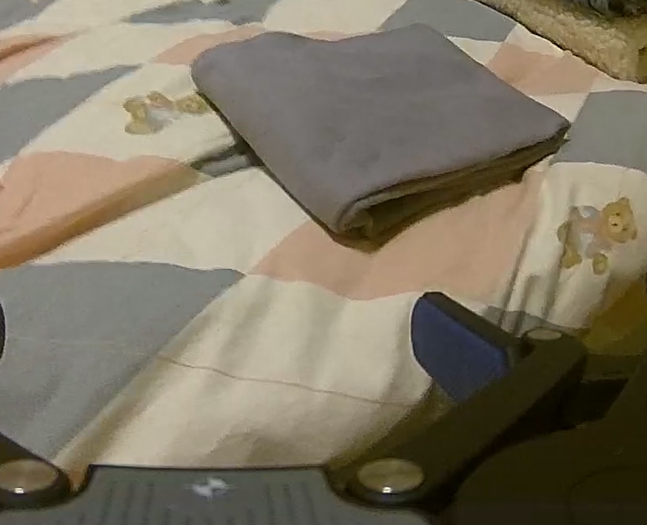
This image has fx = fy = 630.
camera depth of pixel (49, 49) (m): 0.544
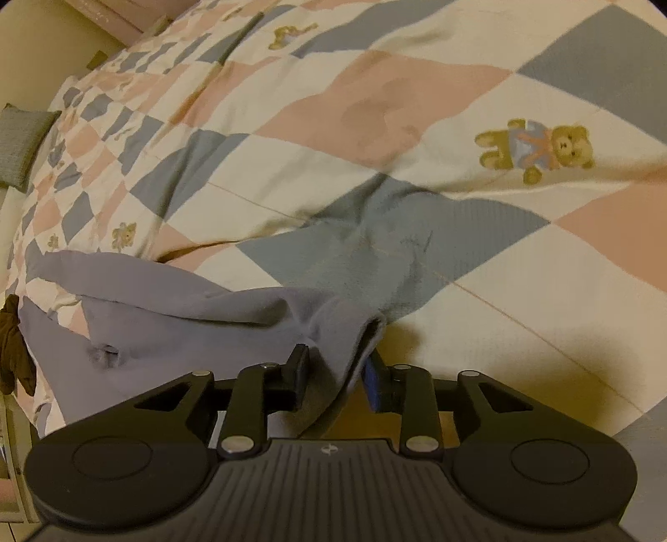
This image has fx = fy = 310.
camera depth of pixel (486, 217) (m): 0.173
